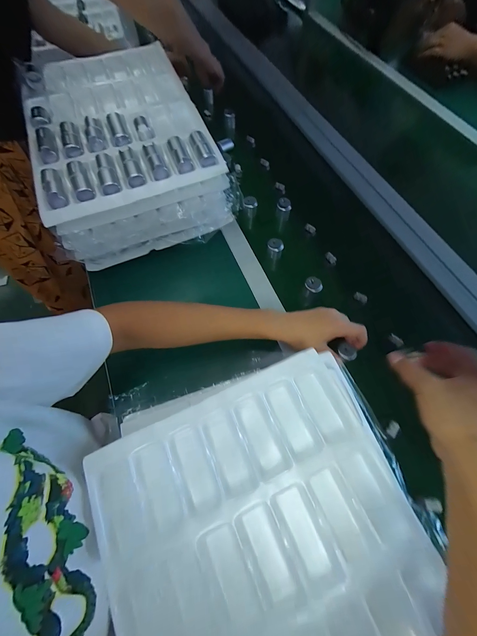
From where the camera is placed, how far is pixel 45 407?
30.4 cm

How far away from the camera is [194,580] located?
26.4 centimetres

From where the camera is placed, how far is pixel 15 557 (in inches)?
8.13

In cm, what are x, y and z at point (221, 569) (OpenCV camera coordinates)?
(-1.8, 26.2, 27.1)

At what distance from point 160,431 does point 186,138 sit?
525 millimetres

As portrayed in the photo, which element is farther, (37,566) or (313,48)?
(313,48)

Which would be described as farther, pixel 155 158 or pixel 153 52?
pixel 153 52

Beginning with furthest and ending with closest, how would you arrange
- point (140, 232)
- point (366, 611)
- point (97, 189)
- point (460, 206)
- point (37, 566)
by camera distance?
point (460, 206)
point (140, 232)
point (97, 189)
point (366, 611)
point (37, 566)

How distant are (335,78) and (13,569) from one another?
1731 millimetres

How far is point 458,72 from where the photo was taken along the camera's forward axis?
2.574 ft

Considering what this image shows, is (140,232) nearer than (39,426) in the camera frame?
No

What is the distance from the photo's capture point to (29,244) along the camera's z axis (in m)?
0.59

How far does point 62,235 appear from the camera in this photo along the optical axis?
1.484ft

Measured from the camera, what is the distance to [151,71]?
58.6 cm

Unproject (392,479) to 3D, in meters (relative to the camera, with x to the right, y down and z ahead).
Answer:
(0.183, 0.192, 0.310)

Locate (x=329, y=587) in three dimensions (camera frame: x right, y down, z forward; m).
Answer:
(0.093, 0.274, 0.264)

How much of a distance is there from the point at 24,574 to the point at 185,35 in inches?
38.80

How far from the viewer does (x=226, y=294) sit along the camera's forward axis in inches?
25.12

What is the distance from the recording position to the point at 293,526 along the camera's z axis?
0.29m

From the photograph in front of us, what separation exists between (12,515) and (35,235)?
0.59 metres

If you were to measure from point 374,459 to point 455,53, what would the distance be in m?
1.14

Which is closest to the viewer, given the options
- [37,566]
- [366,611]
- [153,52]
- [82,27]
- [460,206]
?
[37,566]

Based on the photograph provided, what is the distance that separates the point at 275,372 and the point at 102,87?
724 mm
